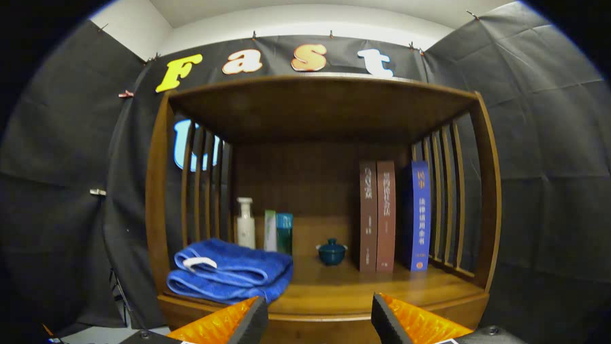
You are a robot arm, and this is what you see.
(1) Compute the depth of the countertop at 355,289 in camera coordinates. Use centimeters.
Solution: 32.2 cm
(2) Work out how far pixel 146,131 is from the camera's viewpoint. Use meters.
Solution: 0.976 m
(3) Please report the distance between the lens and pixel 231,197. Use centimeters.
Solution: 61.2 cm
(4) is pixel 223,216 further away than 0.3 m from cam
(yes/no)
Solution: yes
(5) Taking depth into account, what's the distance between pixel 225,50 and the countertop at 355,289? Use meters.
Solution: 1.461 m
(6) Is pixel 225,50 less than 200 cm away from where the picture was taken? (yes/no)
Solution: yes
